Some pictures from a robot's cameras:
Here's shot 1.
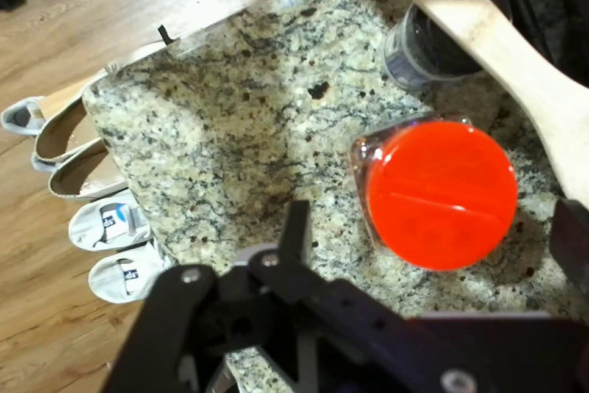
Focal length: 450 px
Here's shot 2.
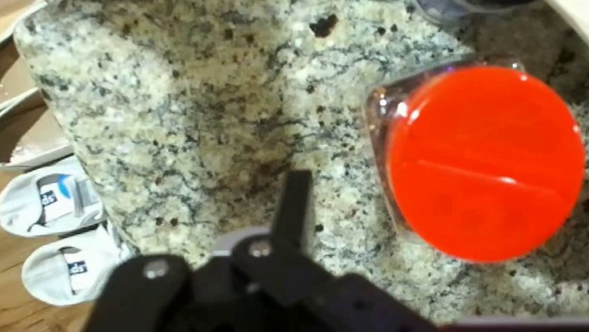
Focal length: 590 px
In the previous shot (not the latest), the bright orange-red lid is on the right.
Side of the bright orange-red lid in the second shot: right.
